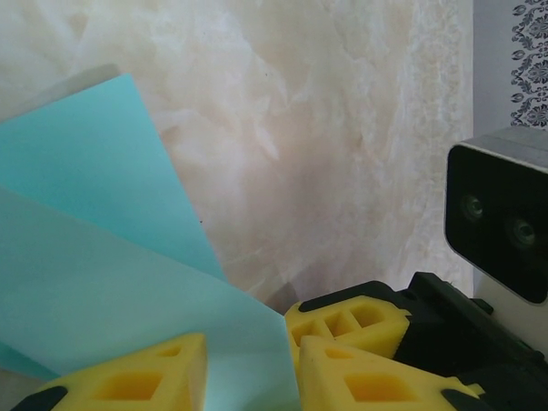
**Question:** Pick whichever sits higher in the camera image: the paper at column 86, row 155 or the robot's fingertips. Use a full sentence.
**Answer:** In the camera image, the paper at column 86, row 155 appears higher than the robot's fingertips.

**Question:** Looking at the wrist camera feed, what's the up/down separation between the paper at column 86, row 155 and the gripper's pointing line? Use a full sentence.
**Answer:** Looking through the wrist camera, the vertical separation between the gripper's forward line and the paper at column 86, row 155 is 1.9 inches up.

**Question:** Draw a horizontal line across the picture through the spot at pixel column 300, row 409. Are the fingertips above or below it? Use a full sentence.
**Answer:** The fingertips appear above the spot at pixel column 300, row 409 in the picture.

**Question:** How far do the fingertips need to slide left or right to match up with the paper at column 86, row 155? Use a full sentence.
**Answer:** To be in line with the paper at column 86, row 155, the fingertips should slide 1.6 inches to the left.

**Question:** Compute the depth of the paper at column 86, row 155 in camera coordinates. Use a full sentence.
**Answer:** The distance between the camera and the paper at column 86, row 155 comes out to 3.4 inches.

